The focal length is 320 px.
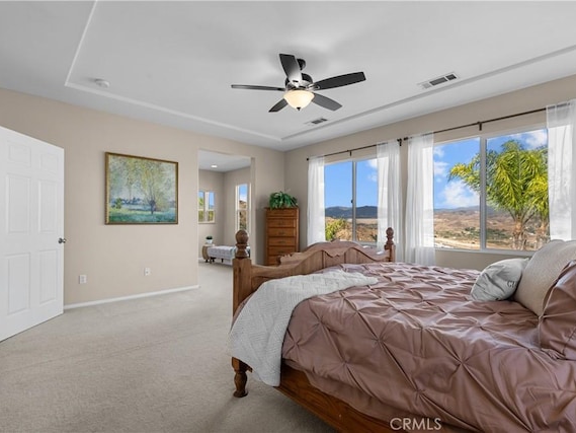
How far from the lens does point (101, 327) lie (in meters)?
3.48

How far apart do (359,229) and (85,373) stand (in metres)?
4.29

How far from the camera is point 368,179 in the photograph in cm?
544

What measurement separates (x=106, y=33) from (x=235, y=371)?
2.89 m

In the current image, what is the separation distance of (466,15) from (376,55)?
30.9 inches

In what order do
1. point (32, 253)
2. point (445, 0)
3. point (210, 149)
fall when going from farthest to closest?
point (210, 149)
point (32, 253)
point (445, 0)

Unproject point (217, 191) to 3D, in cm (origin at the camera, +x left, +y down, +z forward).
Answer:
(221, -79, 999)

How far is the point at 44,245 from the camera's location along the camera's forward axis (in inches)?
143

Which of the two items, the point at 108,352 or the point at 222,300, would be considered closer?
the point at 108,352

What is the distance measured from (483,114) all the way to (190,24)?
3.50 metres

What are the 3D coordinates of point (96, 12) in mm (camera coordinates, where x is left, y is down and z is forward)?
(1444, -1535, 2418)

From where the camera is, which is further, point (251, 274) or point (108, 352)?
point (108, 352)

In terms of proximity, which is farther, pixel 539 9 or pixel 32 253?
pixel 32 253

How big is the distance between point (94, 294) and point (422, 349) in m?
4.49

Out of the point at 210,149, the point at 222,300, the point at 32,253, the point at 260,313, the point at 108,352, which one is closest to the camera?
the point at 260,313

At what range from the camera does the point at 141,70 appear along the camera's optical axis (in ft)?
10.9

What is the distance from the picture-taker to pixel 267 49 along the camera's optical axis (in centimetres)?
289

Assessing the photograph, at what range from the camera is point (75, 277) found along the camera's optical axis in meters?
4.22

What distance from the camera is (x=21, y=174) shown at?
339 cm

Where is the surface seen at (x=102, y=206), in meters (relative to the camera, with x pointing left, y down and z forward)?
(2.61, -0.14, 4.51)

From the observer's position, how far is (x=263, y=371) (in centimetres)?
180

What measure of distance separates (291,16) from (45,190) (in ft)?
10.8

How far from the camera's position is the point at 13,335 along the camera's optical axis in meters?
3.22
